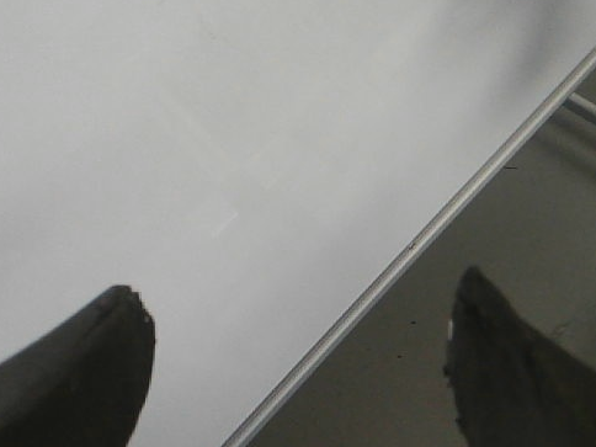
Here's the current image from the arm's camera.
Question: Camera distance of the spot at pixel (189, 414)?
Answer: 413 mm.

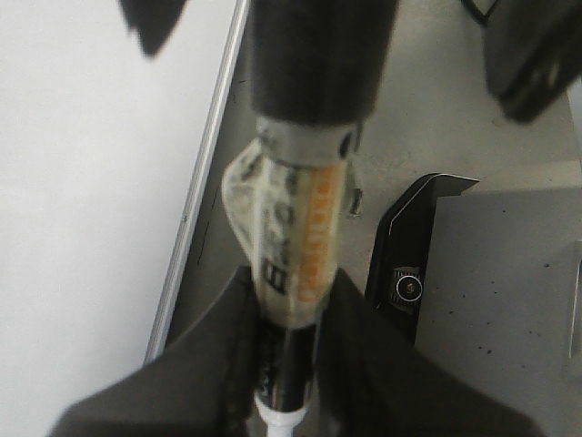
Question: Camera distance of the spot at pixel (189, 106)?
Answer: 414 mm.

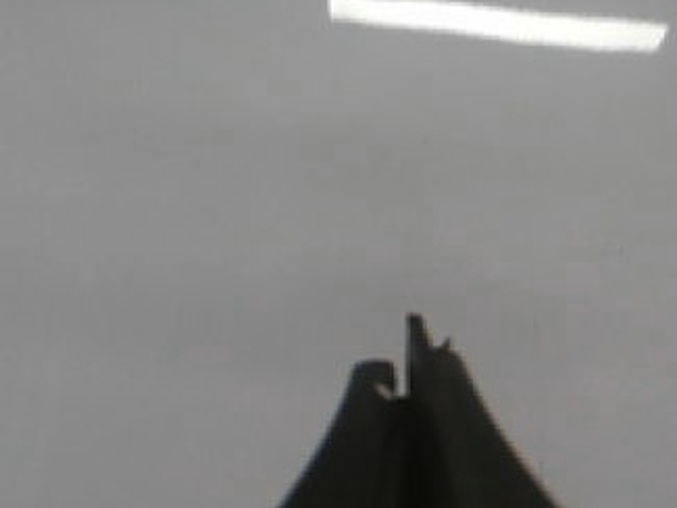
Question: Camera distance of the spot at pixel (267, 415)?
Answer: 430 mm.

